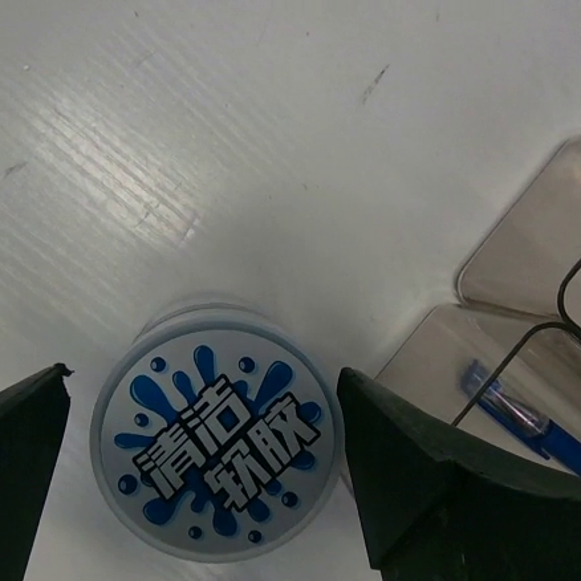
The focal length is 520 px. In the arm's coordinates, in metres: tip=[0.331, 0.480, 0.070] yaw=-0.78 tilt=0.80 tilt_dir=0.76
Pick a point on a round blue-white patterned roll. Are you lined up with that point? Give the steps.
Round blue-white patterned roll: pixel (218, 451)
Going straight down, the gripper lands at: (200, 381)
Offset right in the picture ≈ 0.005 m
Offset up in the picture ≈ -0.013 m
Picture right, in the arm's axes = (cos(yaw), sin(yaw)) = (cos(-0.78), sin(-0.78)) = (0.711, -0.703)
Picture up, in the arm's axes = (-sin(yaw), cos(yaw)) = (0.703, 0.711)
Move = offset right * picture right + offset up * picture up = 0.005 * (0.711, -0.703) + (-0.013) * (0.703, 0.711) = (-0.006, -0.013) m
Target = tip + move = (0.331, 0.480) + (-0.006, -0.013) = (0.325, 0.467) m
Length of the move = sqrt((-0.006)^2 + (-0.013)^2) = 0.014 m
Lined up (within 0.02 m)? 0.014 < 0.02, so yes
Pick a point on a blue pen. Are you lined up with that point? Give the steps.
Blue pen: pixel (531, 421)
Going straight down, the gripper lands at: (200, 381)
Offset right in the picture ≈ 0.124 m
Offset up in the picture ≈ -0.025 m
Picture right, in the arm's axes = (cos(yaw), sin(yaw)) = (cos(-0.78), sin(-0.78)) = (0.711, -0.703)
Picture up, in the arm's axes = (-sin(yaw), cos(yaw)) = (0.703, 0.711)
Move = offset right * picture right + offset up * picture up = 0.124 * (0.711, -0.703) + (-0.025) * (0.703, 0.711) = (0.071, -0.105) m
Target = tip + move = (0.331, 0.480) + (0.071, -0.105) = (0.402, 0.375) m
Length of the move = sqrt(0.071^2 + (-0.105)^2) = 0.127 m
Lined up (within 0.02 m)? 0.127 >= 0.02, so no
